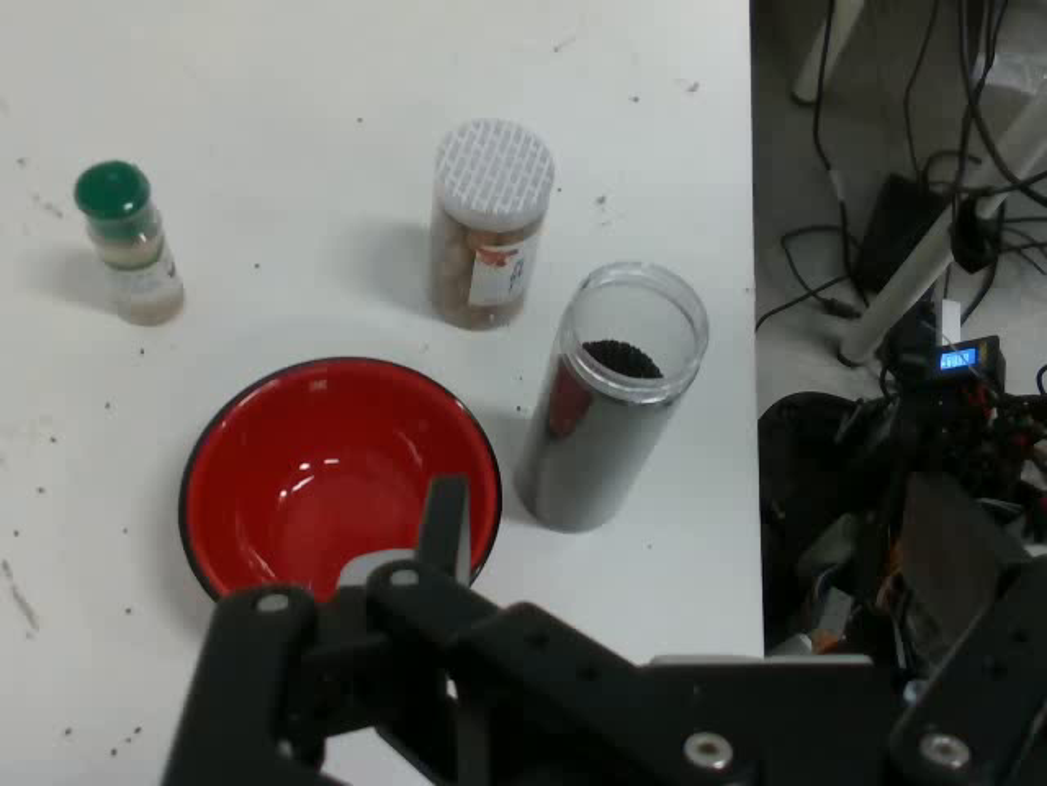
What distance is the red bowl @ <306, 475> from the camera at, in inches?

21.6

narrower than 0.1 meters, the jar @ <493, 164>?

Yes.

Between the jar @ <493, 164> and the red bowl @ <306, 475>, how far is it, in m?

0.199

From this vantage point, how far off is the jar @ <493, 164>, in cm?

52.9

